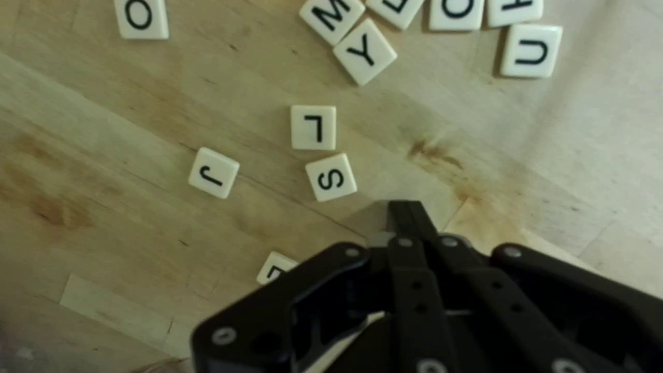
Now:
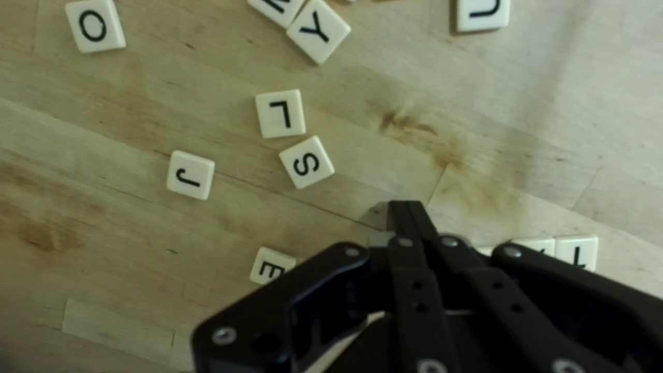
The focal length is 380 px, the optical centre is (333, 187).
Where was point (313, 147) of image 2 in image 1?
[340, 164]
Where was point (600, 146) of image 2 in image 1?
[615, 202]
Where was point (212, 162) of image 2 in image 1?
[237, 164]
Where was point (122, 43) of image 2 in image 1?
[165, 35]
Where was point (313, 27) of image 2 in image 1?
[360, 49]
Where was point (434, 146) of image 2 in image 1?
[457, 180]
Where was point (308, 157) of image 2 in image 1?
[334, 173]
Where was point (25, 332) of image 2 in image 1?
[22, 301]
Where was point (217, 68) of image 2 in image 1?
[257, 73]
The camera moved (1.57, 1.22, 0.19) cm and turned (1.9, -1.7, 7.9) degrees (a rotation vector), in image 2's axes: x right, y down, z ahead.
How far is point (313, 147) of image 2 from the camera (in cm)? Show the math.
Same point in image 1: (340, 164)
Lens distortion: small
Without the rotation = (340, 164) rotated by (-1.9, 1.7, -7.9) degrees = (349, 175)
Disparity in x = 349 - 313 = 36 px
Pixels from centre = 349 - 333 = 16 px
Depth = (focal length * move right - pixels from centre * move ahead) / disparity = (380 * 1.57 - 16 * 0.19) / 36 = (596.6 - 3.04) / 36 = 593.56 / 36 = 16.5 cm
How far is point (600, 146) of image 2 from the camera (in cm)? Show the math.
Same point in image 1: (615, 202)
Lens distortion: small
Without the rotation = (615, 202) rotated by (-1.9, 1.7, -7.9) degrees = (633, 174)
Disparity in x = 633 - 600 = 33 px
Pixels from centre = 633 - 333 = 300 px
Depth = (focal length * move right - pixels from centre * move ahead) / disparity = (380 * 1.57 - 300 * 0.19) / 33 = (596.6 - 57) / 33 = 539.6 / 33 = 16.4 cm
